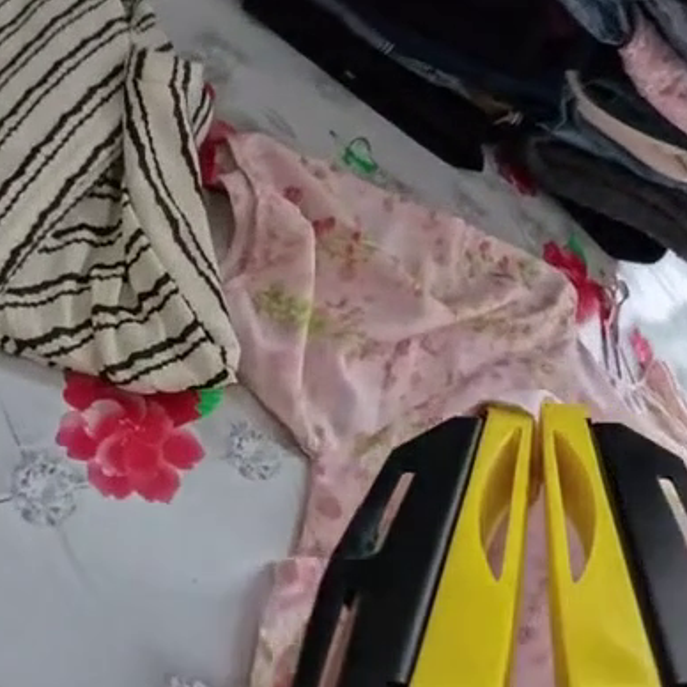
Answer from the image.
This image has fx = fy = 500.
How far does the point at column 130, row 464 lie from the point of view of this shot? About 0.280 metres
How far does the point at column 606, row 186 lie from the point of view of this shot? About 0.664 metres
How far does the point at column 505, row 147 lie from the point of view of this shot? About 0.693 metres
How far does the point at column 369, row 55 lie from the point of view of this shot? About 0.539 metres
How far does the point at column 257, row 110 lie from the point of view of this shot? About 0.458 metres
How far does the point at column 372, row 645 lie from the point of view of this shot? About 0.066 metres
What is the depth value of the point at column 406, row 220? About 0.499 metres
